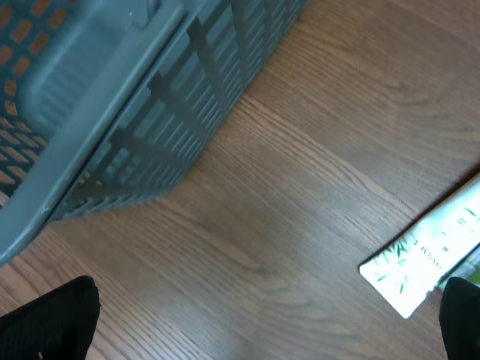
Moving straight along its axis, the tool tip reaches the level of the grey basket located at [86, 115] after 2.6 in.
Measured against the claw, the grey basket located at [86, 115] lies left.
